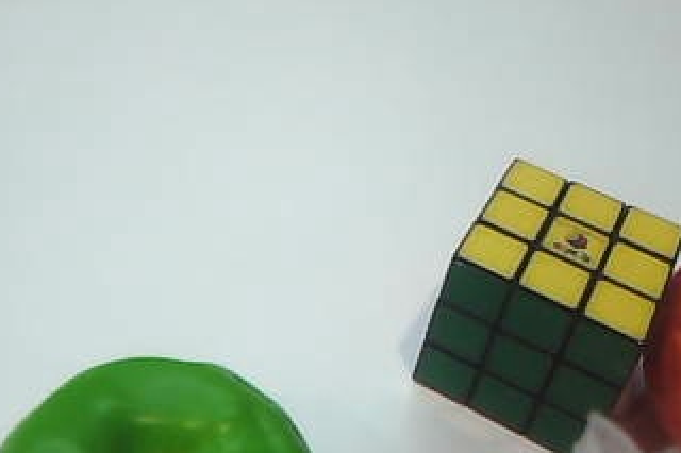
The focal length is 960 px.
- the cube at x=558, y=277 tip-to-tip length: 3 inches
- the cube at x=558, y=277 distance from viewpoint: 11 inches
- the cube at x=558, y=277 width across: 2 inches
